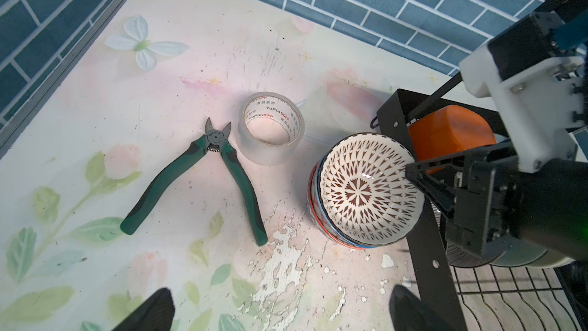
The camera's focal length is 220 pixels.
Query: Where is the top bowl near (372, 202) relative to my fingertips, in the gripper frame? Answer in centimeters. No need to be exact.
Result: Right: 12 centimeters, down: 7 centimeters, forward: 17 centimeters.
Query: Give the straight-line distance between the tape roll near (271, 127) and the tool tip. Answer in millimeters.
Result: 285 millimeters.
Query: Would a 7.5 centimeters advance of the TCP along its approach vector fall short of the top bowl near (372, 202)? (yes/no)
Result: Yes.
